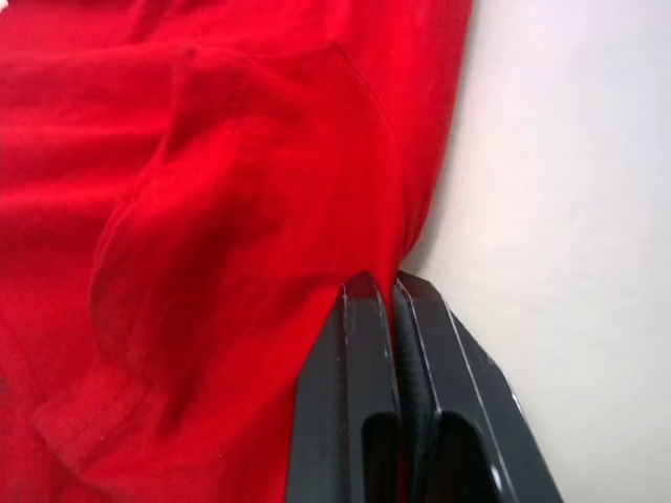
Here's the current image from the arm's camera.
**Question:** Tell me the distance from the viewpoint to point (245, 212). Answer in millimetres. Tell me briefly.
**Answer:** The depth of point (245, 212) is 106 millimeters.

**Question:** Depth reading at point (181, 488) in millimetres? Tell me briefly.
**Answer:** The picture puts point (181, 488) at a depth of 84 millimeters.

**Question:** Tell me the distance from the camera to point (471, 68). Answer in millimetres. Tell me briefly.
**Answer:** The camera is separated from point (471, 68) by 120 millimeters.

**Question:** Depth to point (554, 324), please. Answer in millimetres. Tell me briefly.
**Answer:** Point (554, 324) sits 90 millimeters from the camera.

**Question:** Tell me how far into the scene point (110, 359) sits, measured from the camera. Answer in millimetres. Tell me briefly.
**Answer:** Point (110, 359) appears at a camera distance of 102 millimeters.

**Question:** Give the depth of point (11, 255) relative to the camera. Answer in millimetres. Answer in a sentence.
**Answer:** The estimated depth of point (11, 255) from the camera is 127 millimeters.

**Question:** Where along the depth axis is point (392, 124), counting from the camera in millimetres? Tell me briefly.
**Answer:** Looking through the camera, point (392, 124) is about 106 millimeters away.

